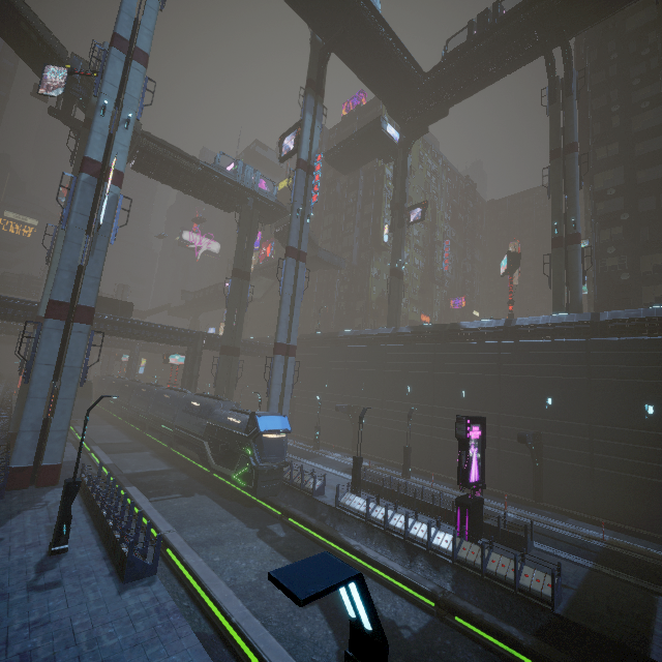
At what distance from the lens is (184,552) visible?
1352cm

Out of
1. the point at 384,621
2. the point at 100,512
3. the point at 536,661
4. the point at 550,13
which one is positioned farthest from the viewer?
the point at 550,13

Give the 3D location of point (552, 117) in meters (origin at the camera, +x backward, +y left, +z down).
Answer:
(-32.50, -21.79, -20.97)

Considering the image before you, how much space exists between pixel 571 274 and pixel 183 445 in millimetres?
36792

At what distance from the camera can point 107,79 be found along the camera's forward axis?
830 inches

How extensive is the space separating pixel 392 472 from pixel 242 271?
27075mm

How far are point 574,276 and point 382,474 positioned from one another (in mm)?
23809

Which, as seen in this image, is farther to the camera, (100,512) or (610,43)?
(610,43)

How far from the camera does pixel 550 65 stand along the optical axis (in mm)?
32500

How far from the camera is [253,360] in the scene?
56406 mm

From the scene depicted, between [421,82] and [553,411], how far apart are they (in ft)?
121

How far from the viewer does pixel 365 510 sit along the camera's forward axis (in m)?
18.0

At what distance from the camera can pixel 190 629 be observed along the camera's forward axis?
905 cm

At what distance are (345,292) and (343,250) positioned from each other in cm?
809

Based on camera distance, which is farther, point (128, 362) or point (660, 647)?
point (128, 362)

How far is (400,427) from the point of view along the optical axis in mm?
33562

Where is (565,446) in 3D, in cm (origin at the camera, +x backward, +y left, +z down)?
(-2367, -1676, 825)

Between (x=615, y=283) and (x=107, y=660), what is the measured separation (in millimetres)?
41404

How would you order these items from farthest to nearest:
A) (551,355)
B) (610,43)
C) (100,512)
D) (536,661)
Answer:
1. (610,43)
2. (551,355)
3. (100,512)
4. (536,661)

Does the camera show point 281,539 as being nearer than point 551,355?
Yes

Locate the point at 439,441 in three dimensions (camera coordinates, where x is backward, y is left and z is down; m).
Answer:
(-30.42, -9.93, 10.12)

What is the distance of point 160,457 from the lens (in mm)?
30578

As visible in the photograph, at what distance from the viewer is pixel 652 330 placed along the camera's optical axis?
22.0 m
